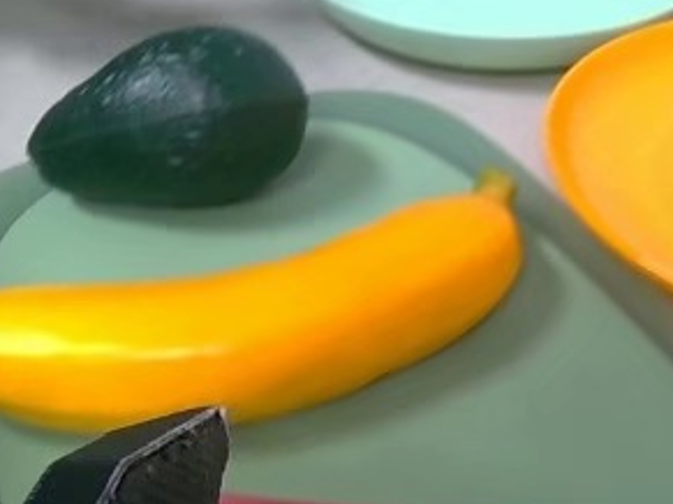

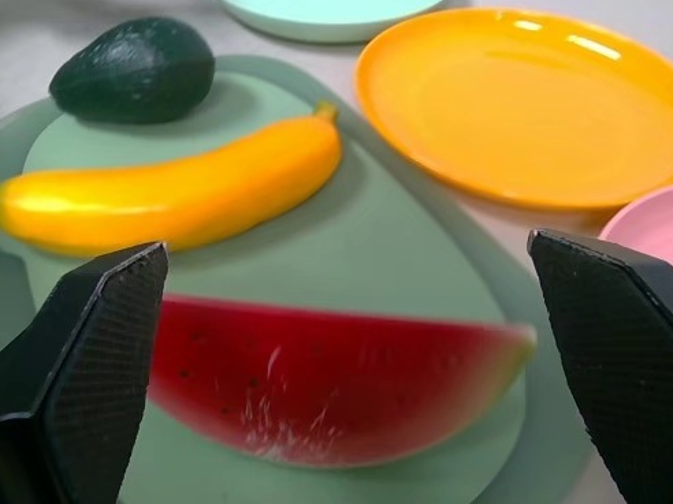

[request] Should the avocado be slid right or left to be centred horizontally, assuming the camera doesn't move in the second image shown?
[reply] right
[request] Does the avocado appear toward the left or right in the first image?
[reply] left
